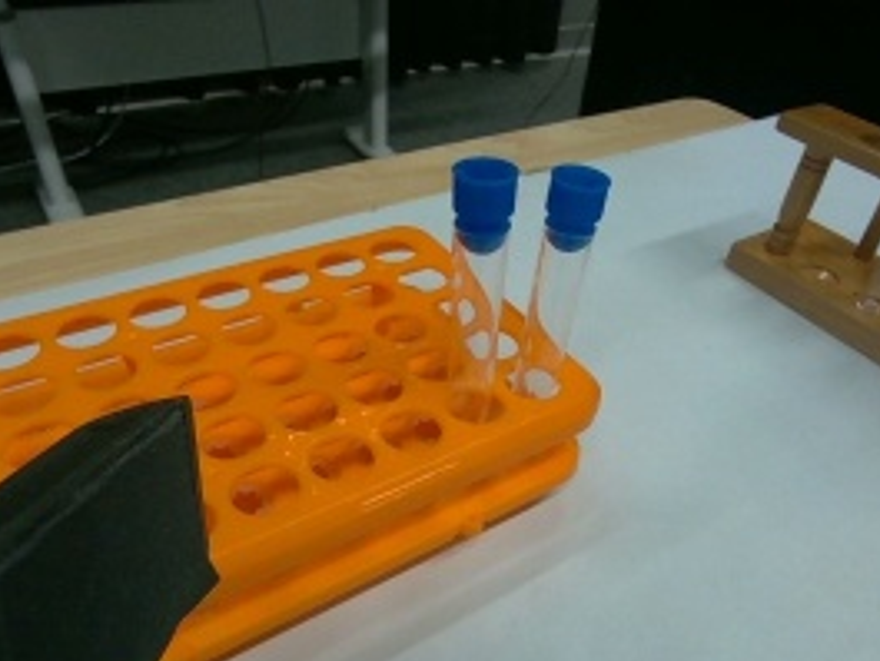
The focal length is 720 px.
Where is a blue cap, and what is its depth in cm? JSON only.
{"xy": [483, 174], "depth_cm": 17.3}
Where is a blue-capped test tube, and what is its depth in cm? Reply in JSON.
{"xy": [579, 184], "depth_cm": 18.9}
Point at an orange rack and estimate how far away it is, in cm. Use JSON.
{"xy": [300, 340], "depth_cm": 23.7}
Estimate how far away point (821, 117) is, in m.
0.340
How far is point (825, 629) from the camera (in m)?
0.230
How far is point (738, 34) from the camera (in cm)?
117.9
